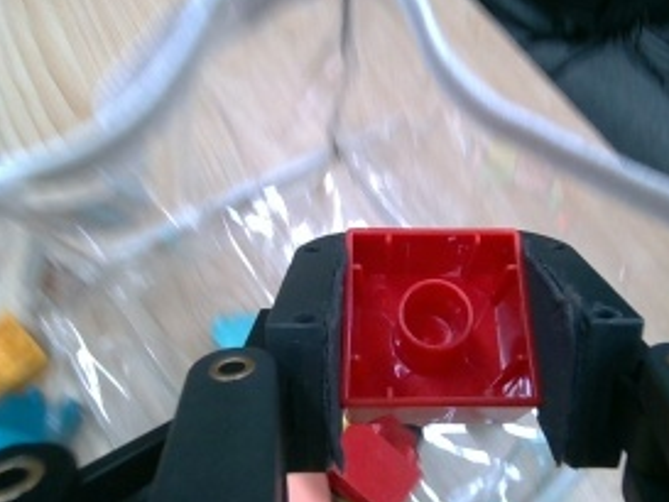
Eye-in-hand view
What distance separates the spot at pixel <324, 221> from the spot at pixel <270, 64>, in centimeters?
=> It comes to 14.3 centimeters.
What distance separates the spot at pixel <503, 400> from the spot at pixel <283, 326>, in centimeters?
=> It comes to 3.8 centimeters.
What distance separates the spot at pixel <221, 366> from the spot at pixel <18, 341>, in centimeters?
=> It comes to 22.6 centimeters.
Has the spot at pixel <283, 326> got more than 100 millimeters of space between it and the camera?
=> nope
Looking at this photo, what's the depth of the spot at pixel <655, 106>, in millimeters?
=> The depth is 1424 millimeters.
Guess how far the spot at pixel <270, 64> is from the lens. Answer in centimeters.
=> Estimated at 39.9 centimeters.
